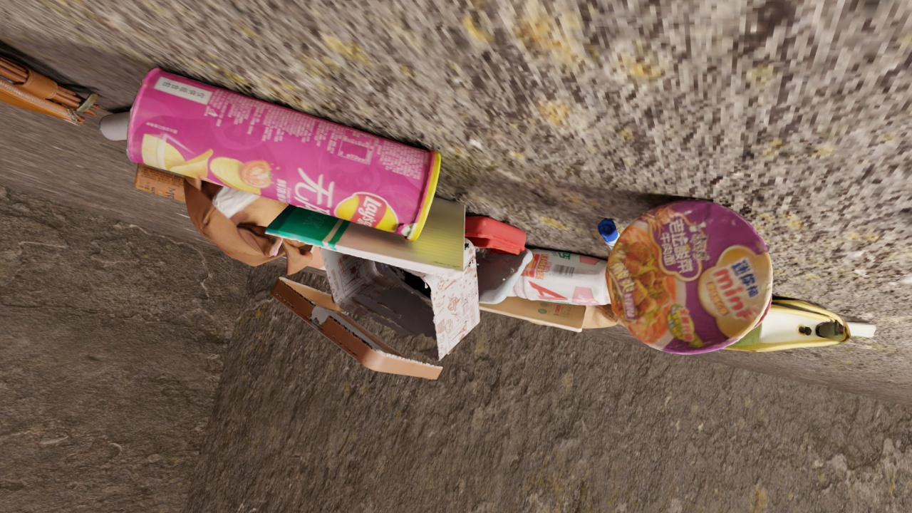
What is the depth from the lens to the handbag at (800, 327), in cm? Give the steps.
Edges: (726, 347), (874, 334)
Real span parallel to the image plane ≈ 18.7 cm
Span in pixels = sqrt((874 - 726)^2 + (347 - 334)^2) = 149 px
Focal length ≈ 650 px
Distance = focal length * real span / span in pixels = 650 * 18.7 / 149 = 81.6 cm
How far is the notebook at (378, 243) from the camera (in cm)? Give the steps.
Edges: (267, 226), (466, 240)
Real span parallel to the image plane ≈ 17.5 cm
Span in pixels = sqrt((466 - 267)^2 + (240 - 226)^2) = 199 px
Distance = focal length * real span / span in pixels = 650 * 17.5 / 199 = 57.2 cm
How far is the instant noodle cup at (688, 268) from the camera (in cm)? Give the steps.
Edges: (605, 276), (773, 276)
Real span parallel to the image plane ≈ 12.9 cm
Span in pixels = 773 - 605 = 168 px
Distance = focal length * real span / span in pixels = 650 * 12.9 / 168 = 49.9 cm
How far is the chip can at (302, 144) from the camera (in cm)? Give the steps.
Edges: (130, 110), (431, 201)
Real span parallel to the image plane ≈ 23.2 cm
Span in pixels = sqrt((431 - 130)^2 + (201 - 110)^2) = 314 px
Distance = focal length * real span / span in pixels = 650 * 23.2 / 314 = 48.0 cm
